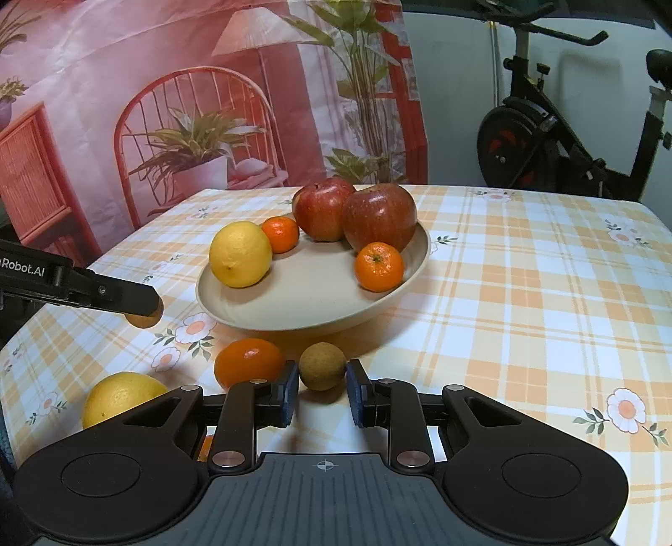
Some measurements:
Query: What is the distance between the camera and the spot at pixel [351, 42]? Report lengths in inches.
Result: 26.2
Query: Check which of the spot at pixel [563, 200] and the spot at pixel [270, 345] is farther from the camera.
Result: spot at pixel [563, 200]
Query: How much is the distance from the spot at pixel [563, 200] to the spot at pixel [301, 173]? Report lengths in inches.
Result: 26.2
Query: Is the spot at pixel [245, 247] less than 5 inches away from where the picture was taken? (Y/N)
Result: N.
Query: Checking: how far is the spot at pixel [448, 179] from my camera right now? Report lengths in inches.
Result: 54.4
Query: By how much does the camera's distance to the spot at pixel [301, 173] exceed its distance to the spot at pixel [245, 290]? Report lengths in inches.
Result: 21.6
